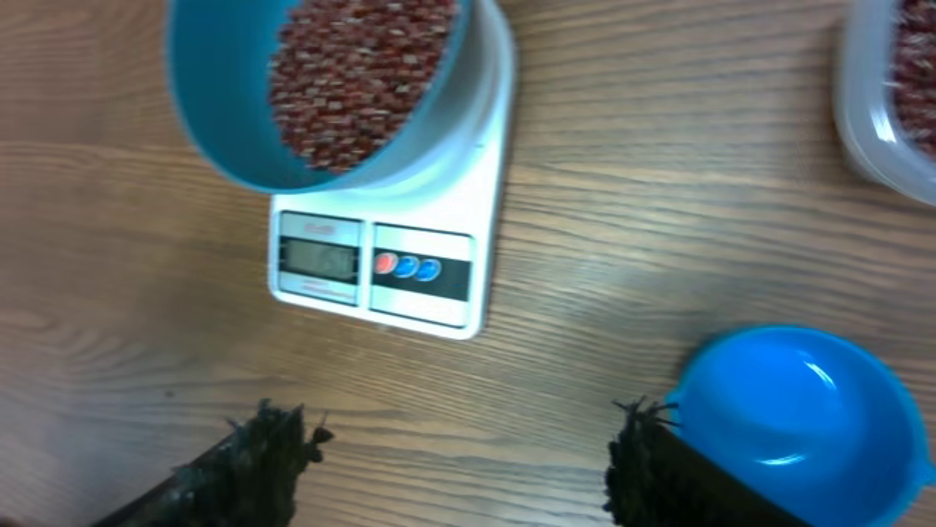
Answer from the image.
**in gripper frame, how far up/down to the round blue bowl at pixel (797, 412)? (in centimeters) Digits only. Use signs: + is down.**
9.3

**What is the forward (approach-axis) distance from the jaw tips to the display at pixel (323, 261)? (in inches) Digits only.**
8.3

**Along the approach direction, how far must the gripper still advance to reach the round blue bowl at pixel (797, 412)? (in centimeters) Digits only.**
11.0

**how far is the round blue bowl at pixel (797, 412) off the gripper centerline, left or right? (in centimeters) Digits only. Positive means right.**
16.4

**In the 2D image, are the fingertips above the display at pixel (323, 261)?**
no

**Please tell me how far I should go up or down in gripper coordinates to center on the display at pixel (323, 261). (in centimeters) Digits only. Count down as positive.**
5.7

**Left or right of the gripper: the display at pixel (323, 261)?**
left

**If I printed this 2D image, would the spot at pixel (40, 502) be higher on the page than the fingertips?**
no

